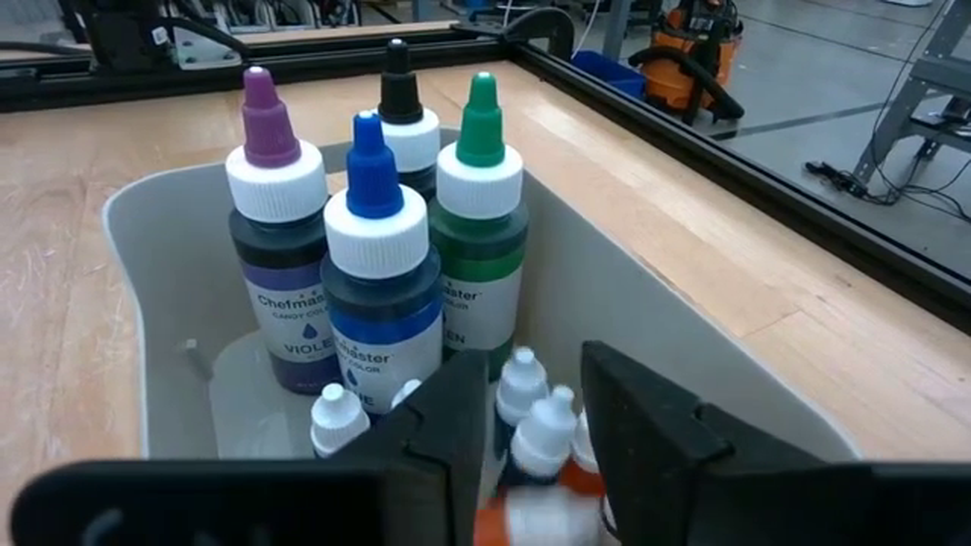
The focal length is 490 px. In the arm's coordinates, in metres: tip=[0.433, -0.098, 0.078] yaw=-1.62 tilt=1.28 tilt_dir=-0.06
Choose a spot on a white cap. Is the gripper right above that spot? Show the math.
White cap: at (339, 416)
Going straight down, the gripper lands at: (518, 488)
Gap right in the picture ≈ -0.053 m
Gap up in the picture ≈ 0.011 m
Picture right, in the arm's axes = (cos(yaw), sin(yaw)) = (cos(-1.62), sin(-1.62)) = (-0.049, -0.999)
Picture up, in the arm's axes = (-sin(yaw), cos(yaw)) = (0.999, -0.049)
Move = gap right × picture right + gap up × picture up = -0.053 × (-0.049, -0.999) + 0.011 × (0.999, -0.049) = (0.014, 0.052) m
Target = tip + move = (0.433, -0.098) + (0.014, 0.052) = (0.447, -0.046) m
Distance to move = √(0.014² + 0.052²) = 0.054 m
Lined up (within 0.02 m)? 0.054 ≥ 0.02, so no
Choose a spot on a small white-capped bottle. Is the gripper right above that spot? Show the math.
Small white-capped bottle: at (524, 387)
Going straight down, the gripper lands at: (518, 488)
Gap right in the picture ≈ 0.002 m
Gap up in the picture ≈ 0.027 m
Picture right, in the arm's axes = (cos(yaw), sin(yaw)) = (cos(-1.62), sin(-1.62)) = (-0.049, -0.999)
Picture up, in the arm's axes = (-sin(yaw), cos(yaw)) = (0.999, -0.049)
Move = gap right × picture right + gap up × picture up = 0.002 × (-0.049, -0.999) + 0.027 × (0.999, -0.049) = (0.027, -0.003) m
Target = tip + move = (0.433, -0.098) + (0.027, -0.003) = (0.460, -0.101) m
Distance to move = √(0.027² + (-0.003)²) = 0.027 m
Lined up (within 0.02 m)? 0.027 ≥ 0.02, so no
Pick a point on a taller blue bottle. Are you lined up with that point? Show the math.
Taller blue bottle: at (383, 264)
Going straight down, the gripper lands at: (518, 488)
Gap right in the picture ≈ -0.038 m
Gap up in the picture ≈ 0.028 m
Picture right, in the arm's axes = (cos(yaw), sin(yaw)) = (cos(-1.62), sin(-1.62)) = (-0.049, -0.999)
Picture up, in the arm's axes = (-sin(yaw), cos(yaw)) = (0.999, -0.049)
Move = gap right × picture right + gap up × picture up = -0.038 × (-0.049, -0.999) + 0.028 × (0.999, -0.049) = (0.030, 0.037) m
Target = tip + move = (0.433, -0.098) + (0.030, 0.037) = (0.463, -0.061) m
Distance to move = √(0.030² + 0.037²) = 0.048 m
Lined up (within 0.02 m)? 0.048 ≥ 0.02, so no
